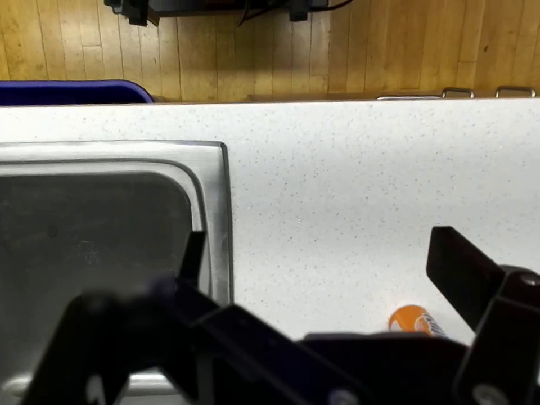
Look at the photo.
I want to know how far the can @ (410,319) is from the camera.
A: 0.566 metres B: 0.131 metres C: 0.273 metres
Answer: A
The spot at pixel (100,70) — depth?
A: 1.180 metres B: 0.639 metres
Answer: A
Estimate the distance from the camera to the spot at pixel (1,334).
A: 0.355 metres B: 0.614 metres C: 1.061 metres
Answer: B
